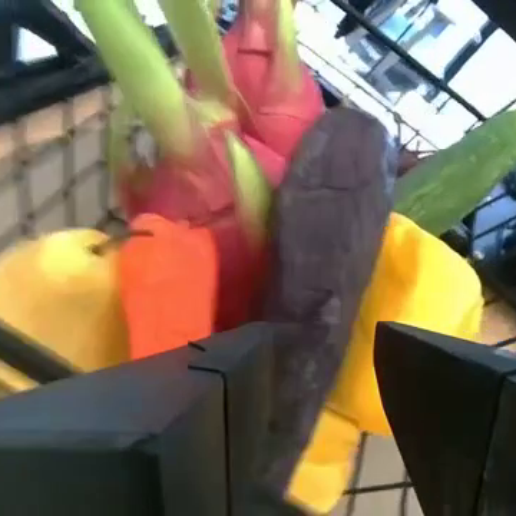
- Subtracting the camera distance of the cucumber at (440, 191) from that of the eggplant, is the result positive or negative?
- negative
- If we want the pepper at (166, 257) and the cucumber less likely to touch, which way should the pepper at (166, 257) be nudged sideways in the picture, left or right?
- left
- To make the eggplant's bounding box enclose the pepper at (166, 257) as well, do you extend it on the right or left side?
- left
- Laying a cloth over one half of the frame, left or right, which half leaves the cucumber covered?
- right
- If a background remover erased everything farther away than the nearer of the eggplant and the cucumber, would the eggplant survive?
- yes
